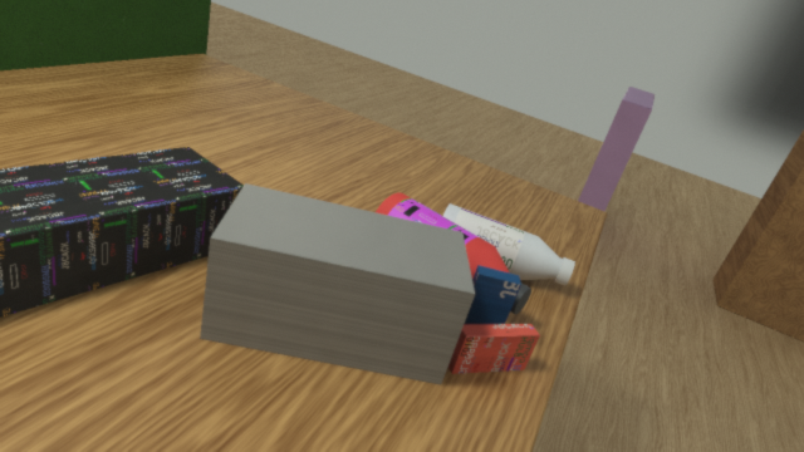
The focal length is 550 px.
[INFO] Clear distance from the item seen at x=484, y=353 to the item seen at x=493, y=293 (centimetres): 1.9 centimeters
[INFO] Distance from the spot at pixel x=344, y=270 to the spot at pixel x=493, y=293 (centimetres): 15.9 centimeters
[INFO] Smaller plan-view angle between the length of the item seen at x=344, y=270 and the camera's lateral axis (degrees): 0 deg
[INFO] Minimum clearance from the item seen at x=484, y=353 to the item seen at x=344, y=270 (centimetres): 0.5 centimeters
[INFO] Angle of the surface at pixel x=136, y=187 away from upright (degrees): 90 deg
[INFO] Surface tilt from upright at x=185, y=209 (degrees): 0 deg
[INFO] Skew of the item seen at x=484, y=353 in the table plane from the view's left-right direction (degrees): 19 deg
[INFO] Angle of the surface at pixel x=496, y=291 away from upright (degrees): 0 deg
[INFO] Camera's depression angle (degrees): 27 deg
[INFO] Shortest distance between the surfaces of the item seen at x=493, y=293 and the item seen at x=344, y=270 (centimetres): 2.0 centimeters
